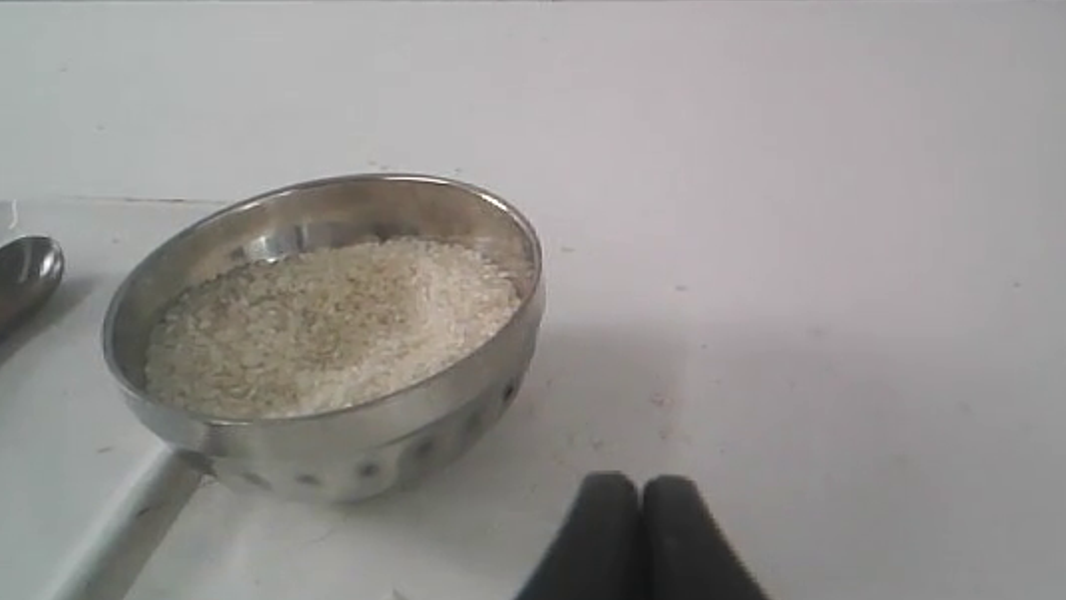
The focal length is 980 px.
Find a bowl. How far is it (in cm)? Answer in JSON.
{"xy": [361, 451], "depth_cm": 30.7}
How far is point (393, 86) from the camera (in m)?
0.64
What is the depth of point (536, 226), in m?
0.49
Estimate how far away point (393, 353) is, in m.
0.36
